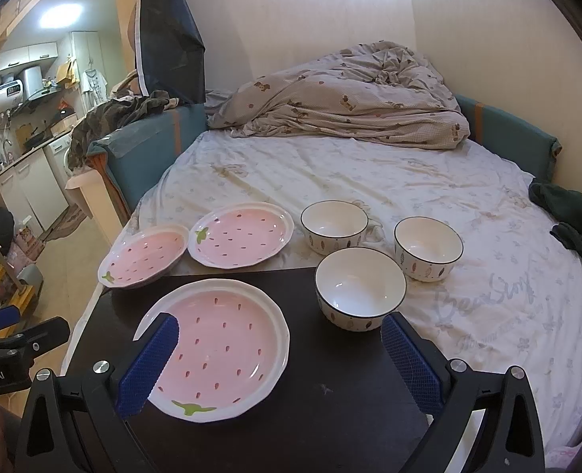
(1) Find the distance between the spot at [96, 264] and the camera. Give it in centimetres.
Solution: The depth is 113.4 cm.
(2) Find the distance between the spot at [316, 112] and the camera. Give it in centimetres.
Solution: The depth is 96.0 cm.
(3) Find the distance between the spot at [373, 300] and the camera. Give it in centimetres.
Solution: The depth is 31.0 cm.
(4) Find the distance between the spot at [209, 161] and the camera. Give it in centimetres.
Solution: The depth is 78.5 cm.
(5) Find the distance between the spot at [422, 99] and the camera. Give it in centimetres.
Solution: The depth is 83.5 cm.
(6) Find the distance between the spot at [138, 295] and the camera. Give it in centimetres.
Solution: The depth is 35.0 cm.
